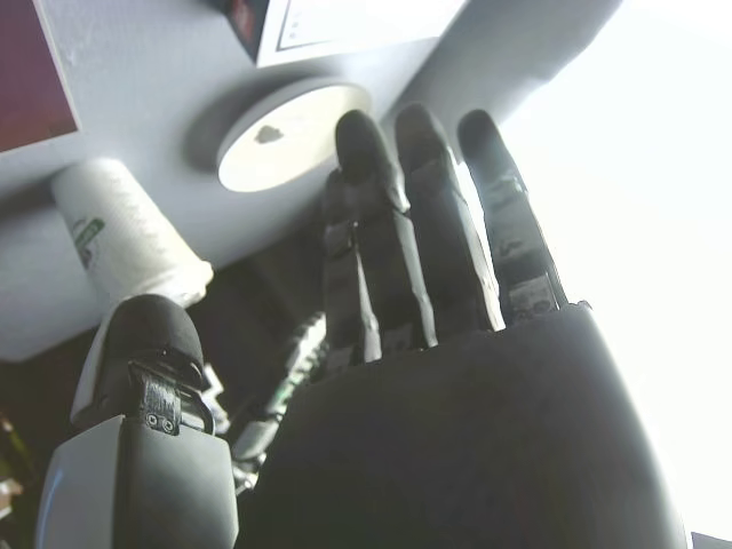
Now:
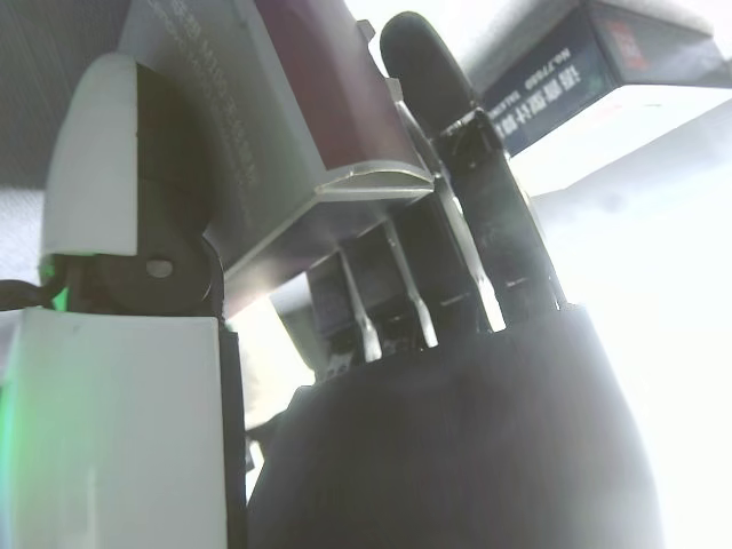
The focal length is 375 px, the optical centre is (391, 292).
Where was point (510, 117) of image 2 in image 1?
out of view
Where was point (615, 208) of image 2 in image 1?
[518, 79]
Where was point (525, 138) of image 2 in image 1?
out of view
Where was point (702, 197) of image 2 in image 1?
[596, 46]
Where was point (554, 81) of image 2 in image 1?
out of view
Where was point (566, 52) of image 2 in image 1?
out of view
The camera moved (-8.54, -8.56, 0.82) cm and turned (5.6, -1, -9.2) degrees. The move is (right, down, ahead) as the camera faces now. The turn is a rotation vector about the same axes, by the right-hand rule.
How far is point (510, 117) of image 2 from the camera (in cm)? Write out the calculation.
Same point in image 1: out of view, so can't triangulate
Depth by eye ~ 18.8 cm
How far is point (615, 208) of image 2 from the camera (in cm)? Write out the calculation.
Same point in image 1: (518, 79)
Lens distortion: small
Without the rotation = (518, 79) rotated by (-5.6, 1, 9.2) degrees = (548, 146)
Shift in x = 548 - 615 = -67 px
Pixels from centre = 548 - 391 = 157 px
Depth = (focal length * move right - pixels from centre * move ahead) / shift = (375 * (-8.54) - 157 * 0.82) / (-67) = (-3202.5 - 128.74) / (-67) = -3331.24 / (-67) = 49.7 cm
